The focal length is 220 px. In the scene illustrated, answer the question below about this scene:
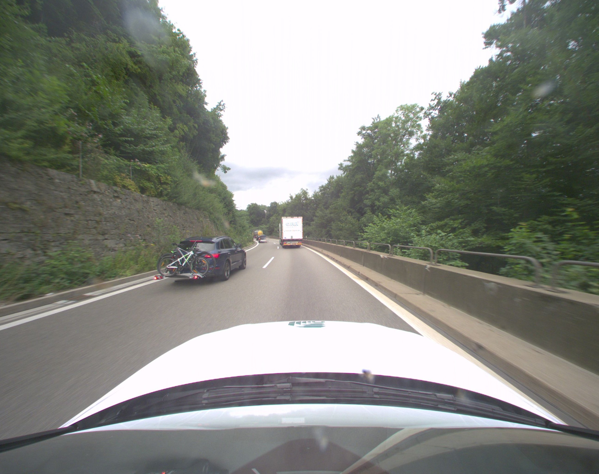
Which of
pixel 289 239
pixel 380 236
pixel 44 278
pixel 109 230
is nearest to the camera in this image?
pixel 44 278

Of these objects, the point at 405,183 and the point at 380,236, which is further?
the point at 405,183

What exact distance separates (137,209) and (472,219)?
73.6 feet

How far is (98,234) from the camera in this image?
27.8 ft

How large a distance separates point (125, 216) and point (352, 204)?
38.7 m

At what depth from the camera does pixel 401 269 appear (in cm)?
668

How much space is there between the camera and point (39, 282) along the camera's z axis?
18.5 feet

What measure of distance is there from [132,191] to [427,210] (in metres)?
26.5

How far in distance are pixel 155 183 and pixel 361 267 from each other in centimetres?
1290

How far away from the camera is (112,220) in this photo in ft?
30.5

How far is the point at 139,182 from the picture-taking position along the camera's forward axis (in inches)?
479

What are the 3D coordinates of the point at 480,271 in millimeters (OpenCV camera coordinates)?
(3307, 665, 4204)

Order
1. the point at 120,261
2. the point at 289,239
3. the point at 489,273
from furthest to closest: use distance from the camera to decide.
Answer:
1. the point at 289,239
2. the point at 120,261
3. the point at 489,273

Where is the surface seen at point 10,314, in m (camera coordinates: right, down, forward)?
(-6.18, 1.64, 4.72)

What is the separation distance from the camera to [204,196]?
2082 cm

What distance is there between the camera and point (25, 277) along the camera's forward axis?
5.54 metres

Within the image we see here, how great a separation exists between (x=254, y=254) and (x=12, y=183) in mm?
14941

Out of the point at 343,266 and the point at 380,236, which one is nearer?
the point at 343,266

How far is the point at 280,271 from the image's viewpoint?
32.6ft

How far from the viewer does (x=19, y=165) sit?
21.4 ft

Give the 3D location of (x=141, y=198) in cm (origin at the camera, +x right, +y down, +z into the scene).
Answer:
(-842, -190, 1160)

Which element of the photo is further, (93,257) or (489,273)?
(93,257)

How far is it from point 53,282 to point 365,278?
9.21 metres
